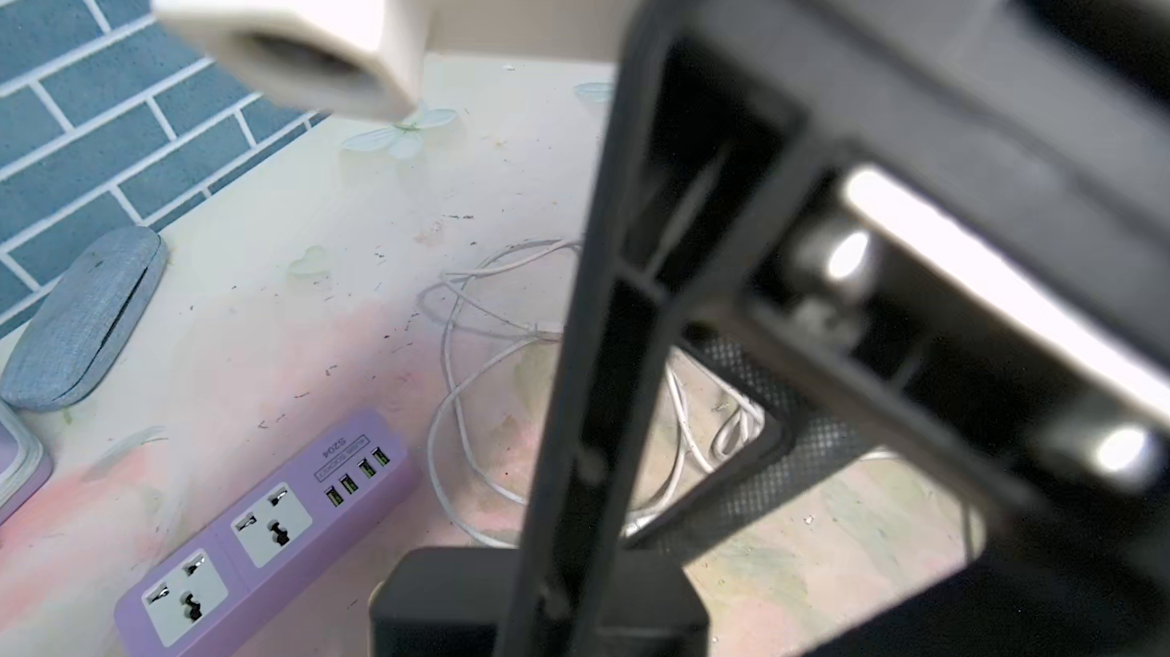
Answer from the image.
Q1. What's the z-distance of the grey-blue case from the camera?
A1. 36cm

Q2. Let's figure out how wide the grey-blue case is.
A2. 6cm

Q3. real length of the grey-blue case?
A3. 15cm

